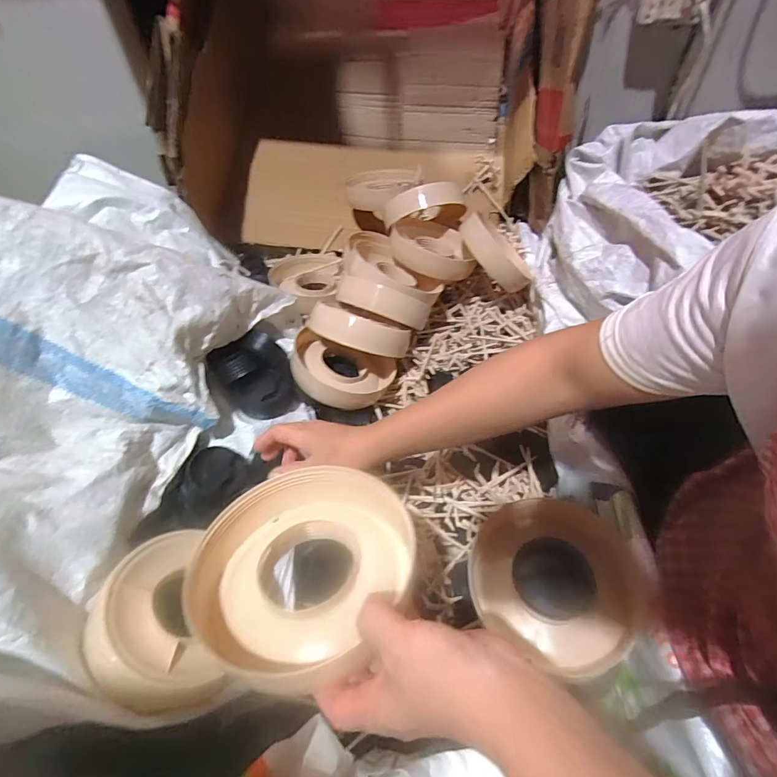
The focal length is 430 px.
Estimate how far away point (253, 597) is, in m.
0.311
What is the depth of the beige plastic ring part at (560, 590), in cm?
44.5
